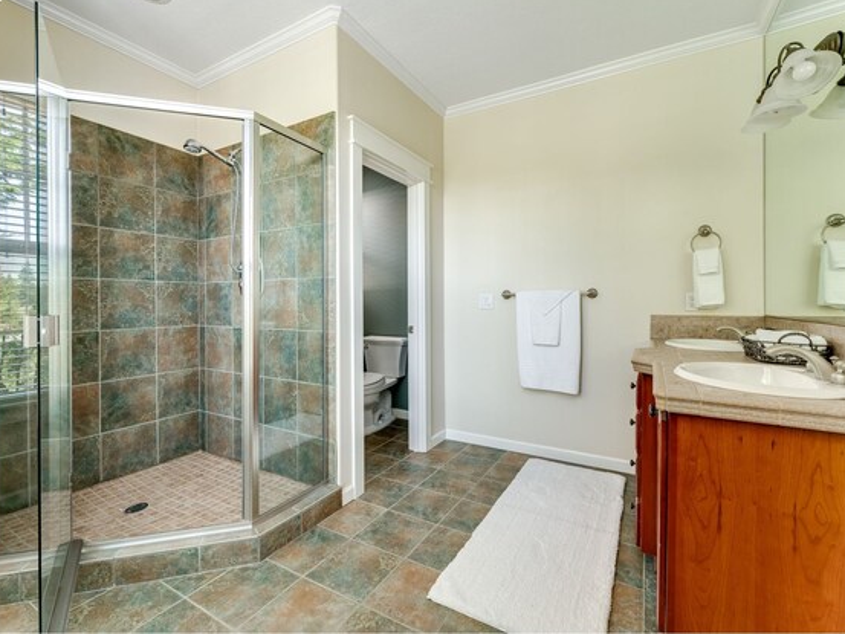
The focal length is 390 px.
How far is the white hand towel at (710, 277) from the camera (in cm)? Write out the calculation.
Endpoints: (707, 247), (709, 307)
Real size ≈ 32.5 cm
Apparent size = √((709 − 707)² + (307 − 247)²) = 60 px
Distance from the camera = focal length × real size ÷ apparent size = 390 × 32.5 ÷ 60 = 211.2 cm
